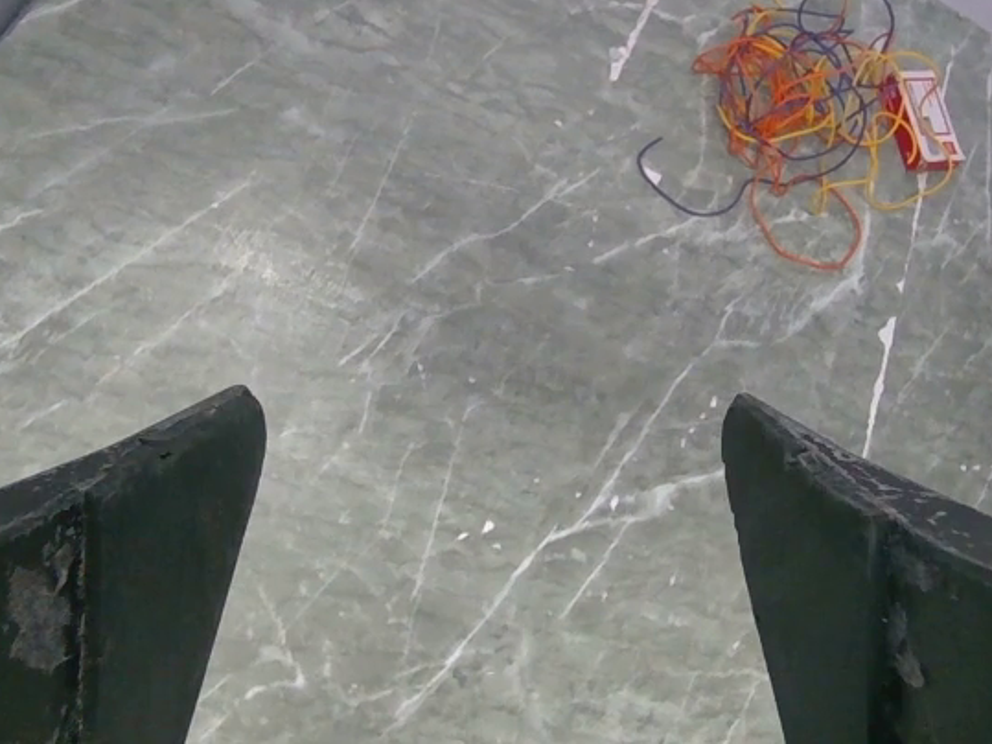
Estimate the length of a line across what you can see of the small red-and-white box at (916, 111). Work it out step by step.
Real size ~ 7.3 cm
Endpoints: (903, 70), (937, 170)
Apparent size = sqrt((937 - 903)**2 + (170 - 70)**2) = 106 px
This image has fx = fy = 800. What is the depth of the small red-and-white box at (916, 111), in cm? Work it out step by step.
Distance from the camera = focal length * real size / apparent size = 800 * 7.3 / 106 = 55.1 cm
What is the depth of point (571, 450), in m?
0.406
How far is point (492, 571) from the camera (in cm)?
37.7
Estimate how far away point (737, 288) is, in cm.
46.5
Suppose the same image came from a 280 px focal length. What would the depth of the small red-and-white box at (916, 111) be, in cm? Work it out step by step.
Distance from the camera = focal length * real size / apparent size = 280 * 7.3 / 106 = 19.3 cm
